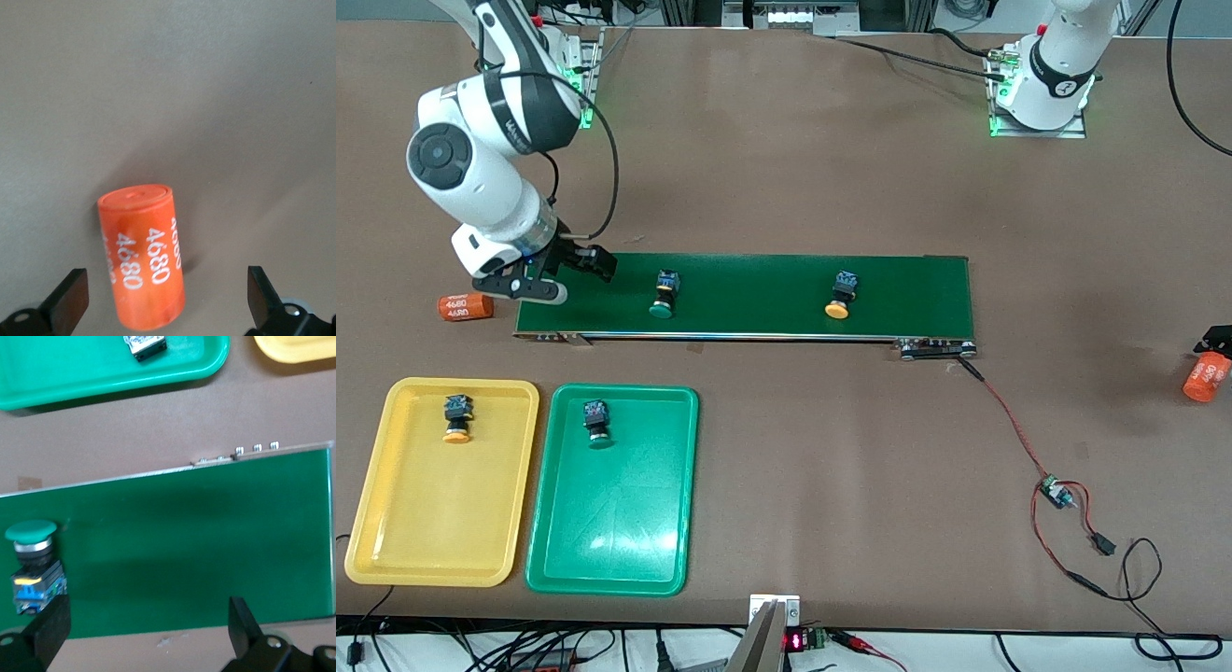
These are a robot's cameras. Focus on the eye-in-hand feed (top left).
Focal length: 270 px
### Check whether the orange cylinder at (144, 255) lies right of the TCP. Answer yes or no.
no

